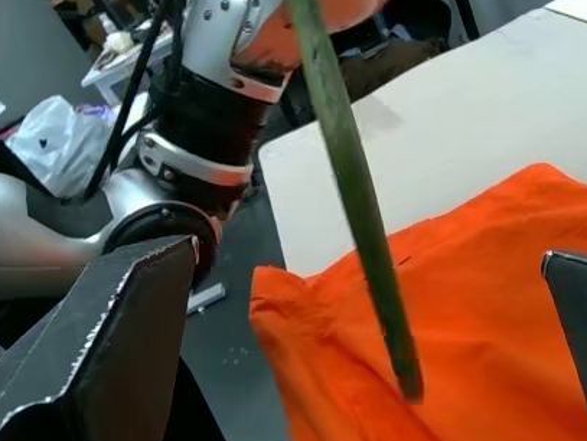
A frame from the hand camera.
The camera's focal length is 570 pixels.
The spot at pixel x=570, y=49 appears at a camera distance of 57.0 centimeters.
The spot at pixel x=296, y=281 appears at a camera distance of 42.5 centimeters.
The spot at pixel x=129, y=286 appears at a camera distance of 7.4 centimeters.
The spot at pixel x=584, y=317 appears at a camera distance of 8.8 centimeters.
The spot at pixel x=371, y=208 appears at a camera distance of 8.6 centimeters.
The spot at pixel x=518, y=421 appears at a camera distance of 25.6 centimeters.
